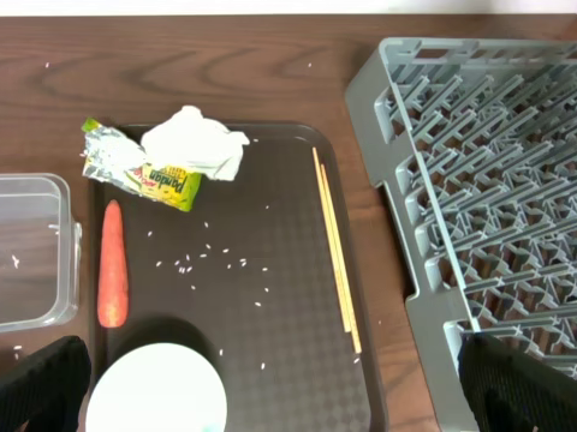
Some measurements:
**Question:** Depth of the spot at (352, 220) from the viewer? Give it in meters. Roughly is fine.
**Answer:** Around 0.51 m.

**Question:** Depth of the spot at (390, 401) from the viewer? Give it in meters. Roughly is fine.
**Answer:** Around 0.45 m.

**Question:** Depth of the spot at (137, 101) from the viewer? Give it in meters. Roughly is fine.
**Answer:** Around 0.49 m.

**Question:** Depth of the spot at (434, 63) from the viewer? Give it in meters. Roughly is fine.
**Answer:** Around 0.55 m.

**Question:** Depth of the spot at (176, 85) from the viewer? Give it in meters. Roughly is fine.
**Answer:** Around 0.51 m.

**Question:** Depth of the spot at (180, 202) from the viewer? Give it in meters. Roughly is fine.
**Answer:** Around 0.45 m.

